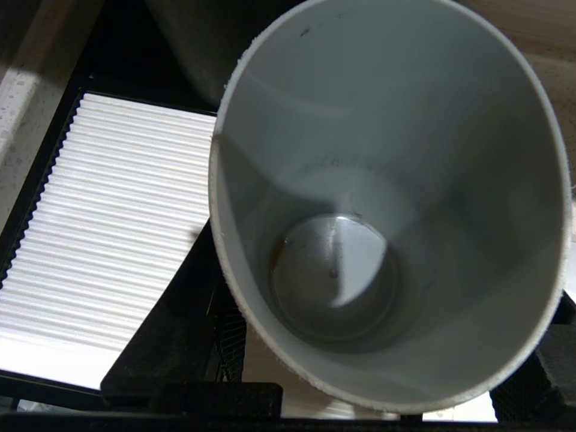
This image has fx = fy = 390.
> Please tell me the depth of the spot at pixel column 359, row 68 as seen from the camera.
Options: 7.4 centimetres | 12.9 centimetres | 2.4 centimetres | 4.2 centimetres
7.4 centimetres
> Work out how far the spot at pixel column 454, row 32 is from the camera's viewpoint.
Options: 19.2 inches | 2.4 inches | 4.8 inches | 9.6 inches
2.4 inches
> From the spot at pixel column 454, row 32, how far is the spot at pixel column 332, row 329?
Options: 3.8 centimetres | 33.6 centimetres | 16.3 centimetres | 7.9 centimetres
7.9 centimetres
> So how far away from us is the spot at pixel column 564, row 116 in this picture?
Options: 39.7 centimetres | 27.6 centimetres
27.6 centimetres
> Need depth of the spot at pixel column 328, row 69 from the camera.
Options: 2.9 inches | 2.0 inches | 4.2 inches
2.9 inches
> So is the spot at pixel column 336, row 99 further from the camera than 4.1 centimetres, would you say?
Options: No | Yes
Yes
